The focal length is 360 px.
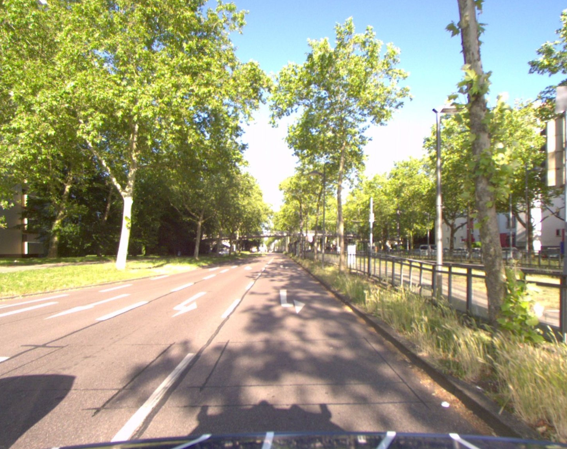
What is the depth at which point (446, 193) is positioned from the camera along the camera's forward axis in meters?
36.1

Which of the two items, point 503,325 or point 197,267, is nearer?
point 503,325

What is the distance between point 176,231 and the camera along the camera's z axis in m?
54.5

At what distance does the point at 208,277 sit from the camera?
22.0 m

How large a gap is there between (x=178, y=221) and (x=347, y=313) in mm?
53320

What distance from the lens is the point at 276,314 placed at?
889 cm

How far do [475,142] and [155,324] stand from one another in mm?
7366

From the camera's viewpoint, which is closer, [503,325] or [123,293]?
[503,325]

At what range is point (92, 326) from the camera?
318 inches

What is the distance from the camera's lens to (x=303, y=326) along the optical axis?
757cm

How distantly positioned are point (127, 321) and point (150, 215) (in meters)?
39.4

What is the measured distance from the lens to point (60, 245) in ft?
109

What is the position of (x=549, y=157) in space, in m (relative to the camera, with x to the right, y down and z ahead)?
(4.23, -1.05, 6.03)

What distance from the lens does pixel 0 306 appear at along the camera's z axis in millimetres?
11049

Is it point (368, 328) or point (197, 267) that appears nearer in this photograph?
point (368, 328)

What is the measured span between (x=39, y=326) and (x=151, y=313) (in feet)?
8.60

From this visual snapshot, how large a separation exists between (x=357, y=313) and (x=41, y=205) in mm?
40067

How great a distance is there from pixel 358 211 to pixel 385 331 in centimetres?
5962

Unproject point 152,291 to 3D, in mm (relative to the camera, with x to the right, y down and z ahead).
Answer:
(-5681, 2868, 14949)

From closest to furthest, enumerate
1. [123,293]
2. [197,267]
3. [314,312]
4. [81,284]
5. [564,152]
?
[564,152] → [314,312] → [123,293] → [81,284] → [197,267]

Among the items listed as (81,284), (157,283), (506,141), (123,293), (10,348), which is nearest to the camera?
(506,141)

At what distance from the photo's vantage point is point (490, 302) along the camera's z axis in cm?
421

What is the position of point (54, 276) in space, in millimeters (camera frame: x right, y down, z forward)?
(-11133, 2527, 16725)
